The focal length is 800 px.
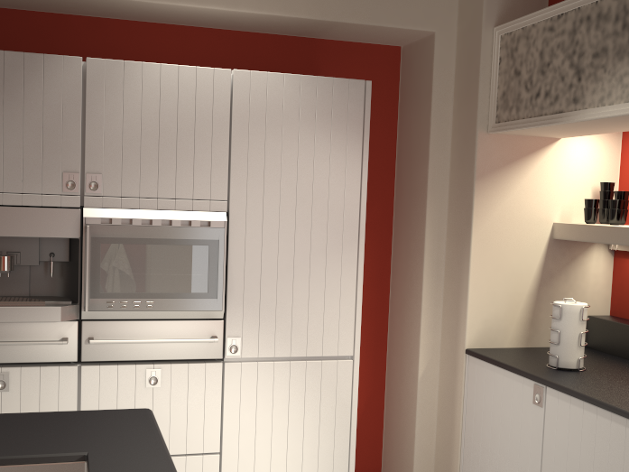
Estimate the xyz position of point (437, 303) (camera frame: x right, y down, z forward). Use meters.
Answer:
(0.64, 0.36, 4.20)

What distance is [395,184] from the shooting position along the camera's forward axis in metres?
4.55

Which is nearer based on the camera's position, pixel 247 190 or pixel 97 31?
pixel 247 190

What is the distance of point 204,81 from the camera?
137 inches

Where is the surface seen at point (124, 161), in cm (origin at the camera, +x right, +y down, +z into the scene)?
(-80, -31, 339)

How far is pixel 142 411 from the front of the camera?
247cm

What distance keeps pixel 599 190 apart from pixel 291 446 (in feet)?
6.65

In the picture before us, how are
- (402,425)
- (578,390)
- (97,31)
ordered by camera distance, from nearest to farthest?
1. (578,390)
2. (97,31)
3. (402,425)

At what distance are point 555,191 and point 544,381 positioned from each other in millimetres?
1150

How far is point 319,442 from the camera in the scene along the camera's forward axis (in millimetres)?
3724

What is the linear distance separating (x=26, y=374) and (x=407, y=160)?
2.26 m

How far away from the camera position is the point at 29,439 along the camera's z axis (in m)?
2.15

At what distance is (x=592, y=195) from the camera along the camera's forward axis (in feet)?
13.6

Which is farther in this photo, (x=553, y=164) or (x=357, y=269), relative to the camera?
(x=553, y=164)

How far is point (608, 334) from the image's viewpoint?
157 inches

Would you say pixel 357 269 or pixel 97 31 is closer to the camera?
pixel 357 269

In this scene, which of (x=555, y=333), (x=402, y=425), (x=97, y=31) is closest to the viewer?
(x=555, y=333)

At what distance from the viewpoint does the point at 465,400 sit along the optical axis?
3.96 m

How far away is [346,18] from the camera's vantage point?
3970 mm

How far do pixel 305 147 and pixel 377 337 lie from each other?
143cm

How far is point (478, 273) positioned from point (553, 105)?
92 cm

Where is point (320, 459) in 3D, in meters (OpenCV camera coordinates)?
(0.03, 1.05, 3.73)

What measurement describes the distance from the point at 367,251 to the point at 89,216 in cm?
173
